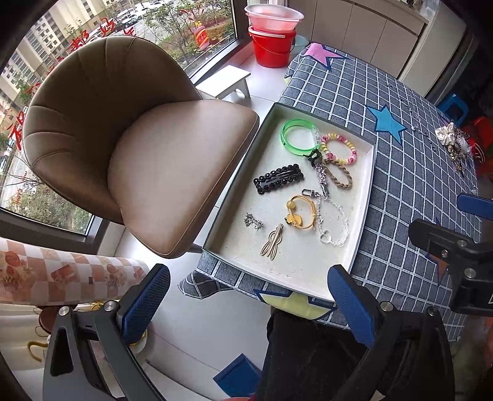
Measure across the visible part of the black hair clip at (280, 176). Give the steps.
Actual size ≈ 8.0 cm
Edge pixels: (255, 187), (300, 169)
Size in pixels = √((300 − 255)² + (187 − 169)²) = 48 px
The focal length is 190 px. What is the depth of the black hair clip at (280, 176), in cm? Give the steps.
Depth = focal length × actual size ÷ size in pixels = 190 × 8.0 ÷ 48 = 31.7 cm
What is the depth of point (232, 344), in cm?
73.4
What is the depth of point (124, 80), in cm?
39.2
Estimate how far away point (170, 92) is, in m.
0.50
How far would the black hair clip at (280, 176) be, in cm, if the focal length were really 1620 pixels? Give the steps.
Depth = focal length × actual size ÷ size in pixels = 1620 × 8.0 ÷ 48 = 270.0 cm
